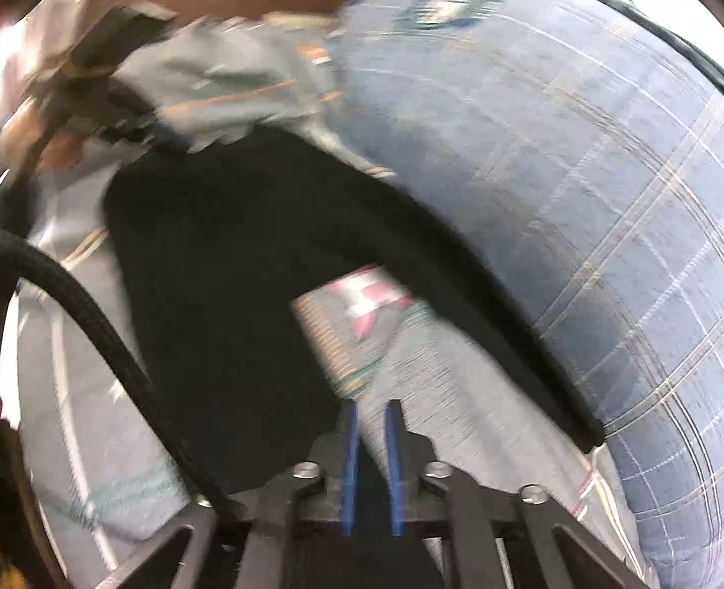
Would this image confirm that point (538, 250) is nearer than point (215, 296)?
No

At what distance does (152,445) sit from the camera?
13.9 cm

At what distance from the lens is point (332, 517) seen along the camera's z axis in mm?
60

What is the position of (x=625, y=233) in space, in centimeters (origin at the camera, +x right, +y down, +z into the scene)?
(23.5, -6.4, 20.2)

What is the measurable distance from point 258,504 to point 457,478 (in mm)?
51

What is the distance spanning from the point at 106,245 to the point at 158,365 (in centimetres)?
14.7

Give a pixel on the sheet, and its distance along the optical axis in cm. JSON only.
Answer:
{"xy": [446, 391], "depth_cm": 21.8}

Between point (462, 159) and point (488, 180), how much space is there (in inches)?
1.51

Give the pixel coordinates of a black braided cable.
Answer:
(89,306)

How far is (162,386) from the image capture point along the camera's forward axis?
16.3cm

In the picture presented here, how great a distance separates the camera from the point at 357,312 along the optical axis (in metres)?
0.24

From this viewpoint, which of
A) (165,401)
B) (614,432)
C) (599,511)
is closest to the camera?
(165,401)

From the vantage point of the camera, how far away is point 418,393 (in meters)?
0.21

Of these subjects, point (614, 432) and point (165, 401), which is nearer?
point (165, 401)

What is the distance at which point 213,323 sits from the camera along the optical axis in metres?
0.20

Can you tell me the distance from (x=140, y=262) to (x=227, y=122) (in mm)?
273

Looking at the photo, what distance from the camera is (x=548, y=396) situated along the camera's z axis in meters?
0.23

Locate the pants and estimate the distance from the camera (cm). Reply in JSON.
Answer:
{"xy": [225, 255], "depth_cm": 23.9}

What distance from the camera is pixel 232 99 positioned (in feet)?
1.19

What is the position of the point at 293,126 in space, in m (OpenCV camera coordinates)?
(-0.104, -0.261, 0.423)
